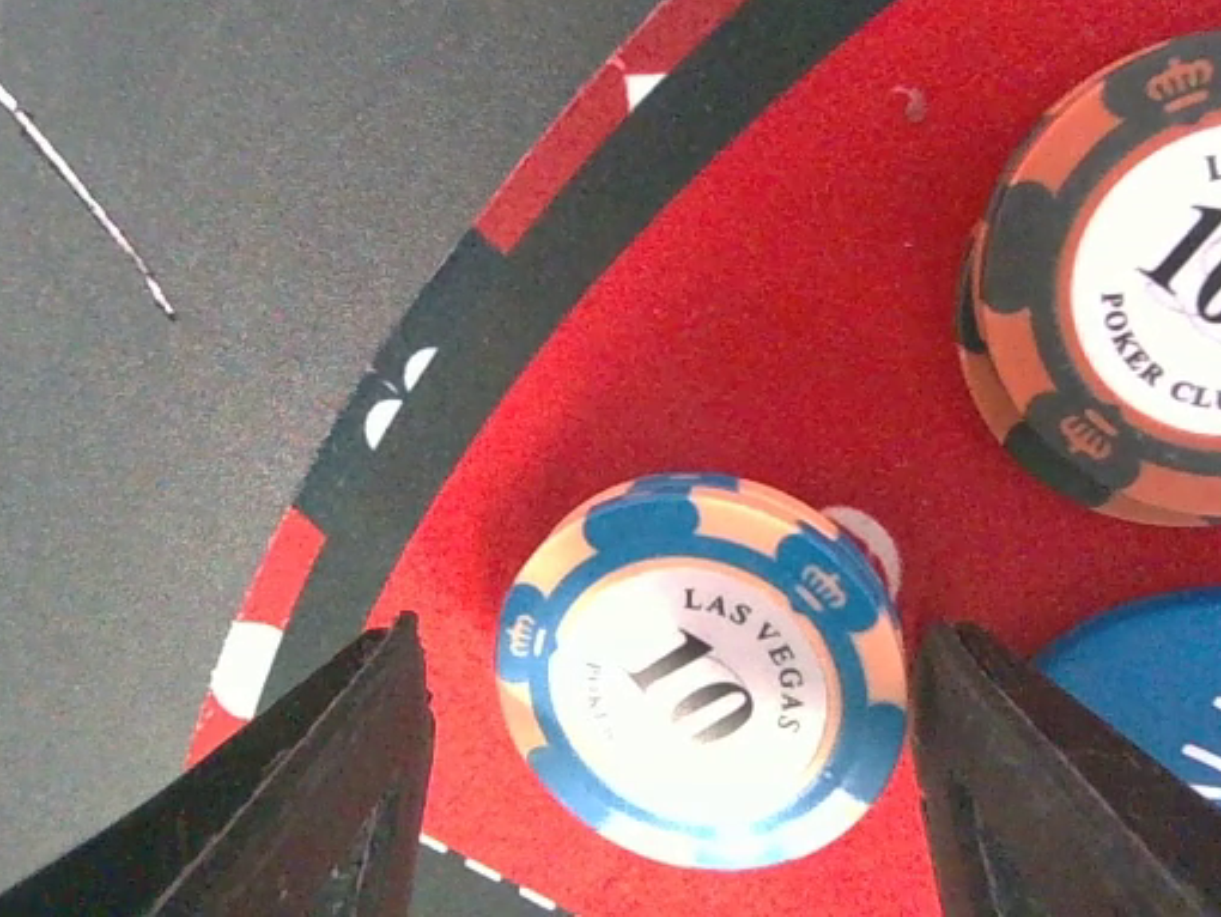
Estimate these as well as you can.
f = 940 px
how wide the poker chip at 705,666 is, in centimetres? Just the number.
4.0

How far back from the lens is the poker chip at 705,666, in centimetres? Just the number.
8.8

